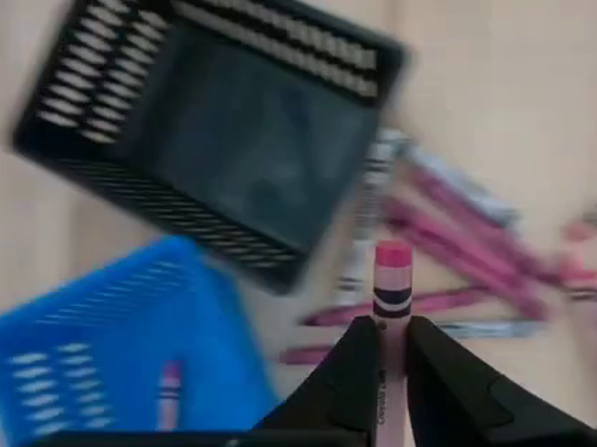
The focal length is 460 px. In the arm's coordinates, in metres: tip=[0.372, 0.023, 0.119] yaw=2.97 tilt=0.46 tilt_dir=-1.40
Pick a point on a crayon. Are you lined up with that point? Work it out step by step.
Crayon: pixel (392, 258)
Where the gripper would land: (416, 311)
Gap right in the picture ≈ -0.001 m
Gap up in the picture ≈ 0.017 m
Picture right, in the arm's axes = (cos(yaw), sin(yaw)) = (cos(2.97), sin(2.97)) = (-0.985, 0.171)
Picture up, in the arm's axes = (-sin(yaw), cos(yaw)) = (-0.171, -0.985)
Move = gap right * picture right + gap up * picture up = -0.001 * (-0.985, 0.171) + 0.017 * (-0.171, -0.985) = (-0.002, -0.017) m
Goal = tip + move = (0.372, 0.023) + (-0.002, -0.017) = (0.370, 0.006) m
Length of the move = sqrt((-0.002)^2 + (-0.017)^2) = 0.017 m
Lined up (within 0.02 m)? 0.017 < 0.02, so yes
